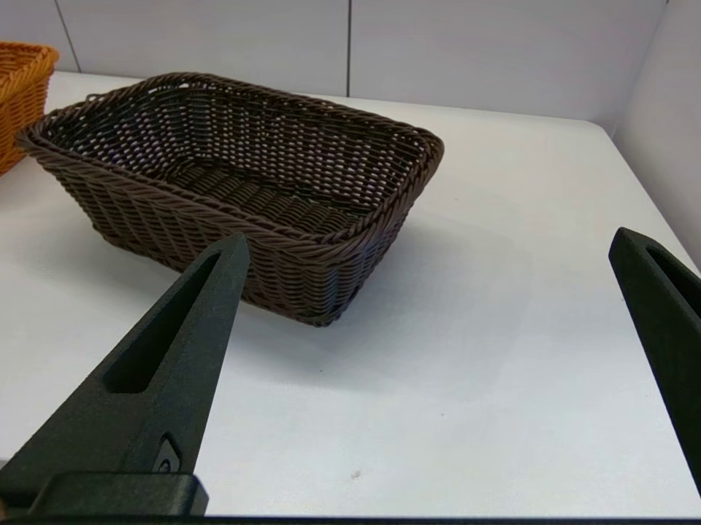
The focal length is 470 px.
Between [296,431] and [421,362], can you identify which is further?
[421,362]

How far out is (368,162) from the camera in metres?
0.43

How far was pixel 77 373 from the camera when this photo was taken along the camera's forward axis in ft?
1.04

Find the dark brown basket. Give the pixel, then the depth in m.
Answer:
[172,219], 0.335 m

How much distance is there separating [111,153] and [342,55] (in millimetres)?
362

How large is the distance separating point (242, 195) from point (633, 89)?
1.805 feet

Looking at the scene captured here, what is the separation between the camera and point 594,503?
0.25 m

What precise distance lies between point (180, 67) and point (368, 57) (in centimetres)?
28.0

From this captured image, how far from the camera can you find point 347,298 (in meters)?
0.34

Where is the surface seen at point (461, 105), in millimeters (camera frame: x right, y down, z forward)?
(165, -232, 686)

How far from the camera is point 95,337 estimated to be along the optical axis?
0.34 metres

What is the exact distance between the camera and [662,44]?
563mm

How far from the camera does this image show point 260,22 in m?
0.65

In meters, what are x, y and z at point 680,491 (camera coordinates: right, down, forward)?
(0.187, 0.130, 0.252)

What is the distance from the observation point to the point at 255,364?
32.3 centimetres

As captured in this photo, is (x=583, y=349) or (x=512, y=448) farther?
(x=583, y=349)

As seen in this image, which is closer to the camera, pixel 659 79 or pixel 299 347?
pixel 299 347

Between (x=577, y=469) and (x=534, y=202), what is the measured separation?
0.30 meters
